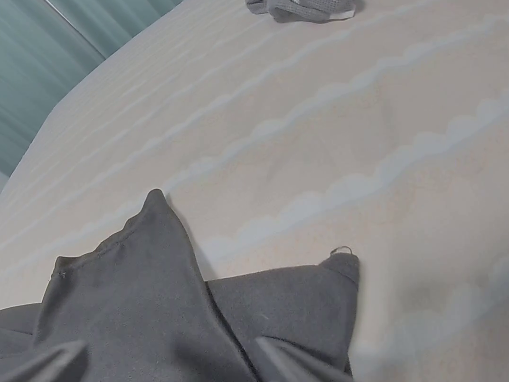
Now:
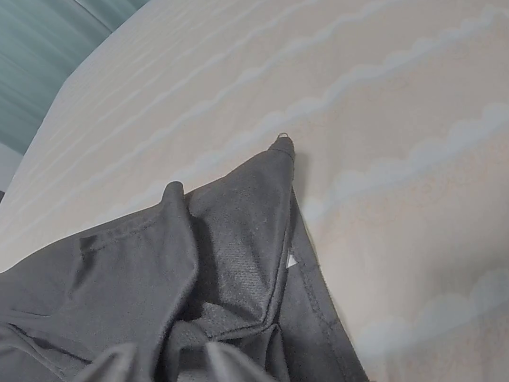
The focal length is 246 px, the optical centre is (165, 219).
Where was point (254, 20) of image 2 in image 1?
[267, 55]
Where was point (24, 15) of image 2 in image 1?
[18, 36]
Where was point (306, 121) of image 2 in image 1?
[356, 214]
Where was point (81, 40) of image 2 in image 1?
[73, 65]
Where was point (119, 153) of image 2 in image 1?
[100, 211]
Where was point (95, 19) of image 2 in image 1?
[89, 45]
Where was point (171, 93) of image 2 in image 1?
[165, 141]
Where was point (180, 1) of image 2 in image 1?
[177, 30]
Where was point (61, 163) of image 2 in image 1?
[38, 205]
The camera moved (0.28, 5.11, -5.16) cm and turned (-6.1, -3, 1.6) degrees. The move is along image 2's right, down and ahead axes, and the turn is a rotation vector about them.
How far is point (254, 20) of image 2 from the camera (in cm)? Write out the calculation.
In image 1: (267, 55)
Lens distortion: too large to triangulate
Depth ≈ 24.6 cm
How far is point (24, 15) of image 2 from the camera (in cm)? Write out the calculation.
In image 1: (18, 36)
Lens distortion: too large to triangulate
Depth ≈ 118.7 cm
